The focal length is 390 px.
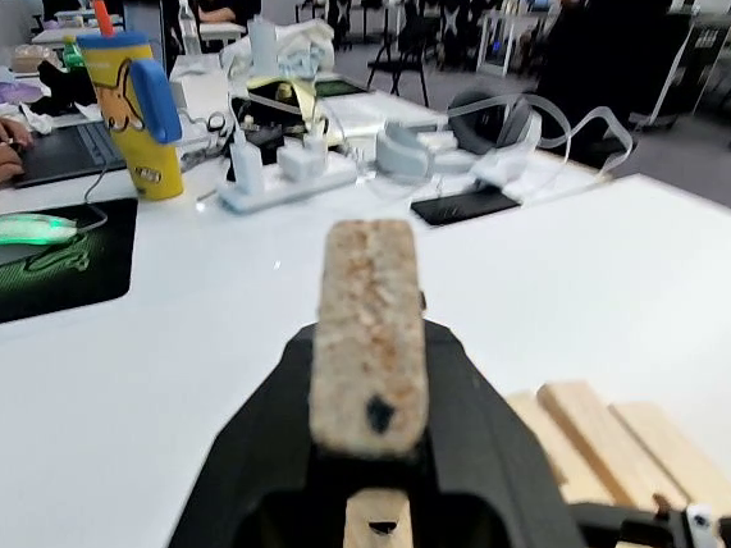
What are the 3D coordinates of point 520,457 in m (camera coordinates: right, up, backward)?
(0.023, -0.027, -0.055)

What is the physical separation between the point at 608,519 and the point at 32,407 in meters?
0.384

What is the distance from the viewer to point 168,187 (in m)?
0.606

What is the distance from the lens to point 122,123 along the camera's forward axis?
0.546 metres

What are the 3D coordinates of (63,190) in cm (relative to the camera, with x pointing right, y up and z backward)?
(-47.8, 13.1, -63.2)

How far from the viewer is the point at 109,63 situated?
50.5 centimetres

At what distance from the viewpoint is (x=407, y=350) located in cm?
6.1

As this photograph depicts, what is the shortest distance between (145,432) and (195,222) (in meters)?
0.344

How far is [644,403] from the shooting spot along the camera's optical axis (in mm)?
270

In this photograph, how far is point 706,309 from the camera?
1.275 feet

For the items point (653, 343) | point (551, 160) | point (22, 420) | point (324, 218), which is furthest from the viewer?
point (551, 160)

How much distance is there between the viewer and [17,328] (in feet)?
1.201

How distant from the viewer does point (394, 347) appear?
0.061m

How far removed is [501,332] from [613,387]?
98 mm

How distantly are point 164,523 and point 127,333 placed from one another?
0.638 ft

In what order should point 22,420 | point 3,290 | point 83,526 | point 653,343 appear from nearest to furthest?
point 83,526 → point 22,420 → point 653,343 → point 3,290

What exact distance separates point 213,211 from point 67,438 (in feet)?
1.211

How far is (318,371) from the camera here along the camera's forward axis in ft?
0.201

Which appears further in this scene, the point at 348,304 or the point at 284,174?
the point at 284,174

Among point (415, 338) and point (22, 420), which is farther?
point (22, 420)

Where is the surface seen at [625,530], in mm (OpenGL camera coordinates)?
(119, -118, -168)

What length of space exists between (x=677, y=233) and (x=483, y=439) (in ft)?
2.032

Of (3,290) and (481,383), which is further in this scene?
(3,290)
